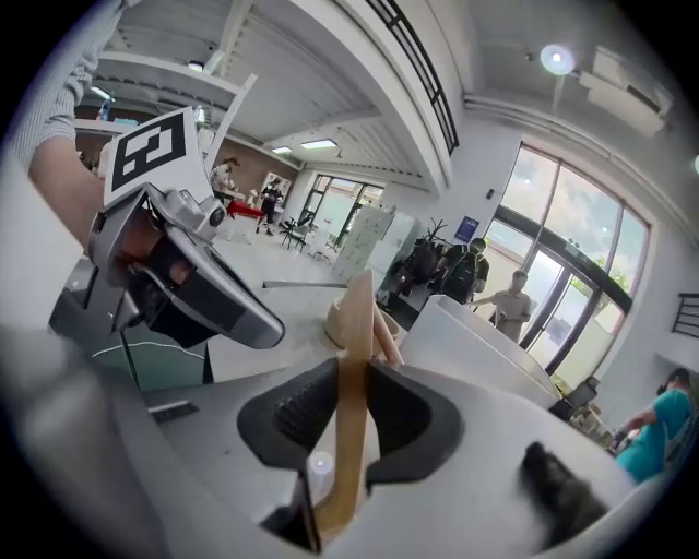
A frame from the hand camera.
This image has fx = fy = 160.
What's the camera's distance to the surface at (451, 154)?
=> 2.75 metres
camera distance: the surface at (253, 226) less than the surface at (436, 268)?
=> no
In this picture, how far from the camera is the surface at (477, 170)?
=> 2.48 metres
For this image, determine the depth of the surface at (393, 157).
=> 2.90 metres
